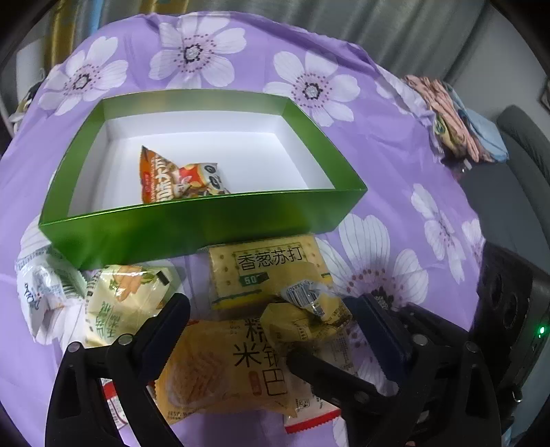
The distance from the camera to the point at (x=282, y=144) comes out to 30 cm.
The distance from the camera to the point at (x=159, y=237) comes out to 13 cm.
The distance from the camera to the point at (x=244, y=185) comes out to 24 cm.
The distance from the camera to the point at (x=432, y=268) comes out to 26 cm.
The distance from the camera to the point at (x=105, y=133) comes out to 19 cm.
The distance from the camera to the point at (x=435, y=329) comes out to 11 cm.
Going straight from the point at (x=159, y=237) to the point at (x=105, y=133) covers 20 cm.
